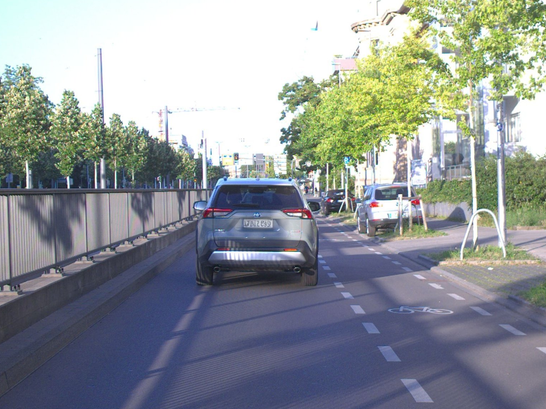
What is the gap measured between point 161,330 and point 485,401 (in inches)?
192

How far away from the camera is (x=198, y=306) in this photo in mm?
15535

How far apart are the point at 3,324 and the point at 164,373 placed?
1.50 meters

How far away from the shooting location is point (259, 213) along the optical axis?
57.0 ft

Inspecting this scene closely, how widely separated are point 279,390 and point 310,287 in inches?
357

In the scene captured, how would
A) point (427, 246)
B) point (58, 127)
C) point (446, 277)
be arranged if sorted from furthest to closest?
point (58, 127)
point (427, 246)
point (446, 277)

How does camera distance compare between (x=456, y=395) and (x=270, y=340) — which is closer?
(x=456, y=395)

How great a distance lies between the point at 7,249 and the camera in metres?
11.3

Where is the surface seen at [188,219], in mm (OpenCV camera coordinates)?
(-2310, 416, 33593)

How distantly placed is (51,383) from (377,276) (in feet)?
38.5

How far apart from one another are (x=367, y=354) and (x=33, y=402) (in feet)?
11.7

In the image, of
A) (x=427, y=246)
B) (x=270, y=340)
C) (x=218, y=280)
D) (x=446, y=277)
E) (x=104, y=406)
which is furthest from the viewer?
(x=427, y=246)

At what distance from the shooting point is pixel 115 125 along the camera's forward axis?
69825mm

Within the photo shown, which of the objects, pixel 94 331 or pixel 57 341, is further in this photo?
pixel 94 331

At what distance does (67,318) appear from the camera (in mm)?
12623

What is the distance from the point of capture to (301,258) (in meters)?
17.3

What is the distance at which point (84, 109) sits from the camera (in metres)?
60.1

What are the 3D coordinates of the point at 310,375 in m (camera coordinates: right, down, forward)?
(0.30, 1.36, 9.79)

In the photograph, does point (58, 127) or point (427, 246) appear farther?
point (58, 127)

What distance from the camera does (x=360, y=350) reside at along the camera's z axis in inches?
448

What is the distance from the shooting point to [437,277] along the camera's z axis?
2111cm

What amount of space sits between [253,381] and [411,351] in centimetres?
246

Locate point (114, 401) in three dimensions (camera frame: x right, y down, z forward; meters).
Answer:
(-1.12, 1.39, 8.65)
